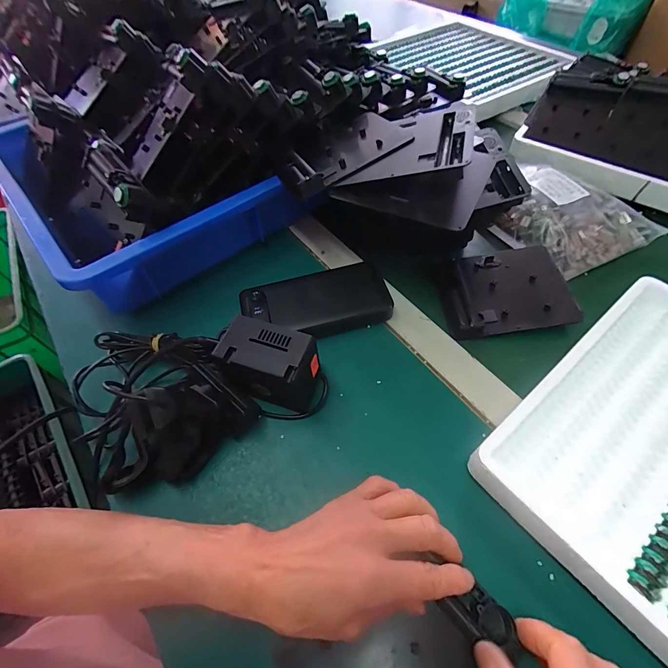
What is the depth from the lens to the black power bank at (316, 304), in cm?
38.6
